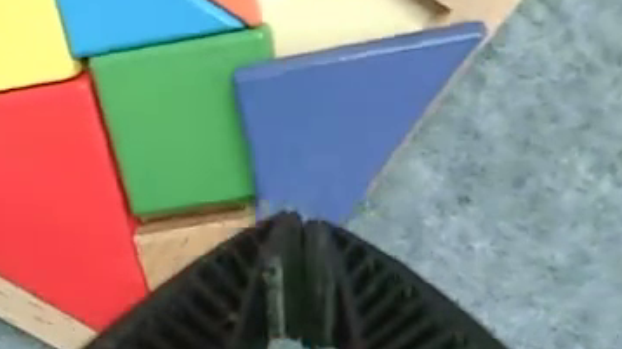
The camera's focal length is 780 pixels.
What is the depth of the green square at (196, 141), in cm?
16.5
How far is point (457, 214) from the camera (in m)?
0.17
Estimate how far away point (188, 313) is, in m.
0.10
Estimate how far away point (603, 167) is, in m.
0.17
